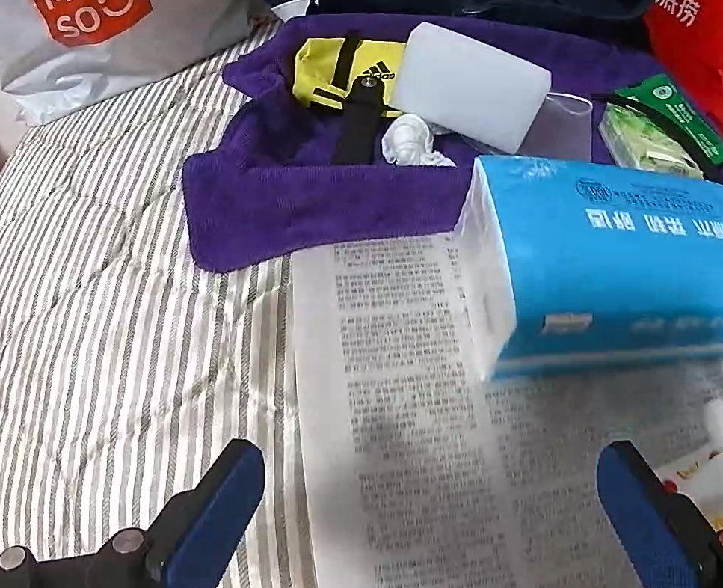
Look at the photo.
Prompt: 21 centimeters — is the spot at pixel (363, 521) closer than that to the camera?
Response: yes

